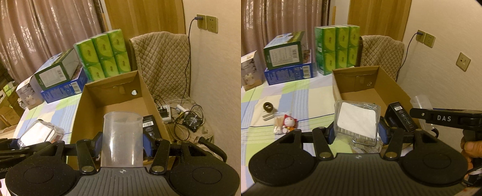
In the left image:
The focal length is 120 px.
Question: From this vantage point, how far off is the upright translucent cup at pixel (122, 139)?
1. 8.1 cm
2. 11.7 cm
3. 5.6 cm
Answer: 2

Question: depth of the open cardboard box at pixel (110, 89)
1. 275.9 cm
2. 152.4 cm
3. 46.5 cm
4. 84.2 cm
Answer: 3

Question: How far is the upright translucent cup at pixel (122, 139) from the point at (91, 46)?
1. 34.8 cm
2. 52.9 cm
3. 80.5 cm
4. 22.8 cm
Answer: 2

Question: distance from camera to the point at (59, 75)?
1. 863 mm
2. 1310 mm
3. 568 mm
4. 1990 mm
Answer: 3

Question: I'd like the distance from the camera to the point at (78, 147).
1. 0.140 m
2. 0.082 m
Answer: 2

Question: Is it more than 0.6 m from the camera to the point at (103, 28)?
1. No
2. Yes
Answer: 2

